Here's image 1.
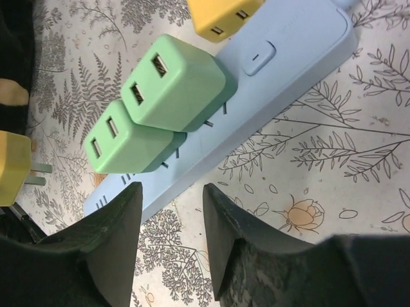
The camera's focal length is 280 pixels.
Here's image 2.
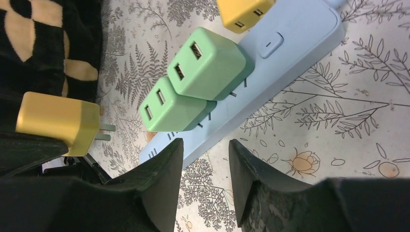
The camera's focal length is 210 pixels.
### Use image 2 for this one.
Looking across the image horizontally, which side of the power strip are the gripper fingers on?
Left.

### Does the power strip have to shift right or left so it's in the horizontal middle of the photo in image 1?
Left.

